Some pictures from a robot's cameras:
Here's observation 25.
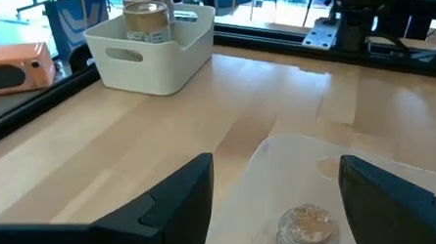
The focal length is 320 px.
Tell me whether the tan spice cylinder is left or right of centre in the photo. Left
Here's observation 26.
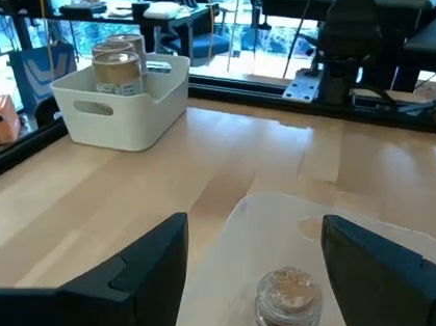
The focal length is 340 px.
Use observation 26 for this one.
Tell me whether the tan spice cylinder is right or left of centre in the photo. Left
